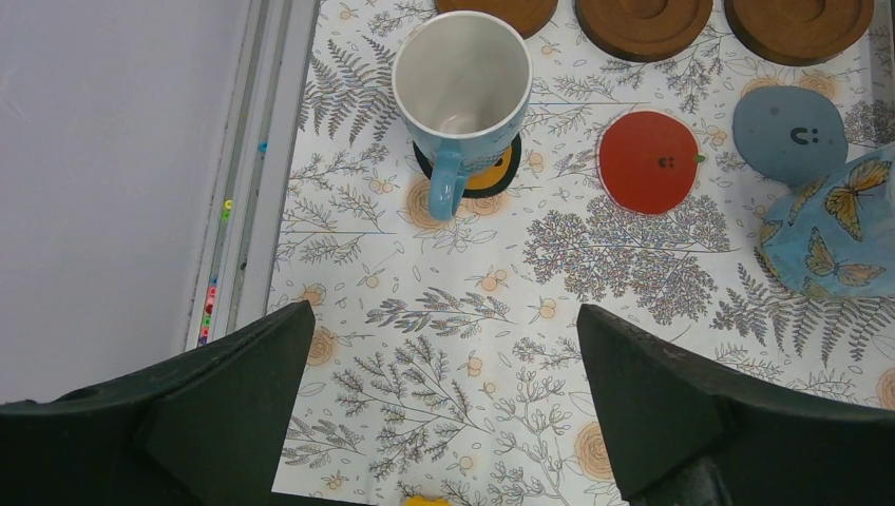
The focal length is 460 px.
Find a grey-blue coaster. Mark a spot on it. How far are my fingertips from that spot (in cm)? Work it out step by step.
Where the fingertips would meet: pixel (443, 315), depth ≈ 14.9 cm
Grey-blue coaster: pixel (791, 141), depth ≈ 35.2 cm
Forward = object depth - fingertip depth = 35.2 - 14.9 = 20.3 cm
Right of the fingertips ≈ 27.0 cm
Down from the fingertips ≈ -11.0 cm
Total distance = √(forward² + right² + down²) = √(20.3² + 27.0² + (-11.0)²) = 35.5 cm
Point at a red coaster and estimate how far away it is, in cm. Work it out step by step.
Pixel: (650, 157)
Opposite edges: (601, 143), (694, 181)
Size in the image = √((694 - 601)² + (181 - 143)²) = 100 px
Actual size ≈ 7.7 cm
Depth = focal length · actual size / size in the image = 460 · 7.7 / 100 = 35.4 cm
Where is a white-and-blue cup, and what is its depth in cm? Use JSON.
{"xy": [461, 73], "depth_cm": 30.1}
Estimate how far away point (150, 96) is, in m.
0.334
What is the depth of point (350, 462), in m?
0.326
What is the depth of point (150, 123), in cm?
33.7
